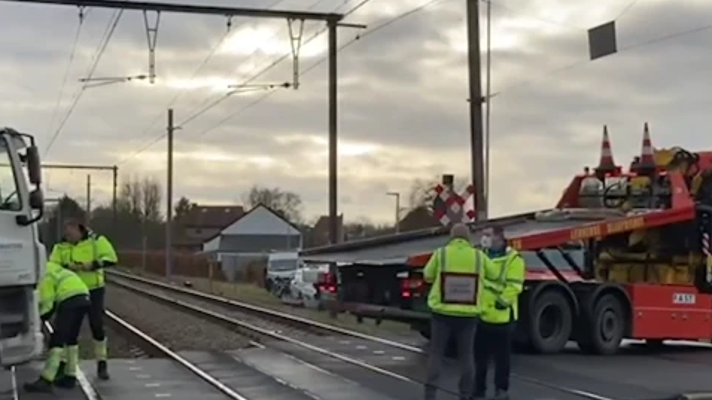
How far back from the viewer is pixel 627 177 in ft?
64.7

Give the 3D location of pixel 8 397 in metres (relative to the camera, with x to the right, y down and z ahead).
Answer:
(-3.54, 2.01, 12.27)

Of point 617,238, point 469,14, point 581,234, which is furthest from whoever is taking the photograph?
point 469,14

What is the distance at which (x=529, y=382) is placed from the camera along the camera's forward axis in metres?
14.0

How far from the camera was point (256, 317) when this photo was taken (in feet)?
91.8

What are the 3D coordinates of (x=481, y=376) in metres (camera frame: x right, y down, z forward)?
(1.29, 1.82, 12.55)

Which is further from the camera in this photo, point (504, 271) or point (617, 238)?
point (617, 238)

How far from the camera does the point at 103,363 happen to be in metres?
14.3

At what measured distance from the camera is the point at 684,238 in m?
19.3

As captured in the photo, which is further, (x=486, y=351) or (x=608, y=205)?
(x=608, y=205)

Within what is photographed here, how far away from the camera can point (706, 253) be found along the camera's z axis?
19.1 meters

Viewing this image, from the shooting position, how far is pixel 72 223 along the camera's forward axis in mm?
13435

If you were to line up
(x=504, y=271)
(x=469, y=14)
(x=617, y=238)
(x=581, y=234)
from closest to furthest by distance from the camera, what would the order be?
(x=504, y=271) < (x=581, y=234) < (x=617, y=238) < (x=469, y=14)

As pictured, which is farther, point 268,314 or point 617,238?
point 268,314

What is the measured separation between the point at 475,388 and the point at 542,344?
16.2 ft

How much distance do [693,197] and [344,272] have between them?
5902 mm

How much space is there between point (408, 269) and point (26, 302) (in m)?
5.65

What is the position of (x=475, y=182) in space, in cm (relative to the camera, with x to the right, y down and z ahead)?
(243, -36, 2484)

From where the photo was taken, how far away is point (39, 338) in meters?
12.8

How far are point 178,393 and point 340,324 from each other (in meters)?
12.5

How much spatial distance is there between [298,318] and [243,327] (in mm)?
3140

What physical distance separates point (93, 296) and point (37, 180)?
74.8 inches

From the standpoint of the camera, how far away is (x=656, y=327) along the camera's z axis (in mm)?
18529
